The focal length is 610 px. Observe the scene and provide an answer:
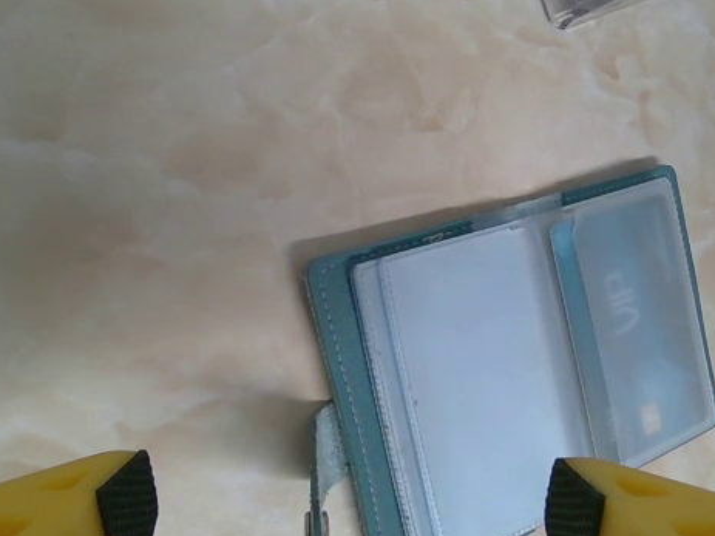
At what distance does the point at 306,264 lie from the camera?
170 mm

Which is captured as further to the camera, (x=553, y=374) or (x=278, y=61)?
(x=553, y=374)

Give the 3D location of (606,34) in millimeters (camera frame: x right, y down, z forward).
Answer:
(93, -88, 228)

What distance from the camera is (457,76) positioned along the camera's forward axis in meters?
0.20

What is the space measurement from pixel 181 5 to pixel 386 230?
8.3cm

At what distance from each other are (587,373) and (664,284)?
4.7 centimetres

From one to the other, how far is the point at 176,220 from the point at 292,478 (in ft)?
0.25

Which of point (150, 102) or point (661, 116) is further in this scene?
point (661, 116)

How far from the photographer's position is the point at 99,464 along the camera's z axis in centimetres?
8.4

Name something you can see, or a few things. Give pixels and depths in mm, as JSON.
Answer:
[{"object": "holder", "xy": [481, 382], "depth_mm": 184}, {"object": "bench", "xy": [96, 119], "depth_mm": 145}]

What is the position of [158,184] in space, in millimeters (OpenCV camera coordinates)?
(-50, -21, 152)

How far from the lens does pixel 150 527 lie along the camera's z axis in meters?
0.09

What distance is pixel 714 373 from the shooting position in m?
0.25

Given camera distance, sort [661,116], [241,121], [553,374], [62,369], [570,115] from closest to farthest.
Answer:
[62,369], [241,121], [553,374], [570,115], [661,116]

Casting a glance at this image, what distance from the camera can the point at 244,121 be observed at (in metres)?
0.16

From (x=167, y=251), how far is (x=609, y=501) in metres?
0.12

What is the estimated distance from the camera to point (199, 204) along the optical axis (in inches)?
6.16

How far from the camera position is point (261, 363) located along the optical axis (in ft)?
0.53
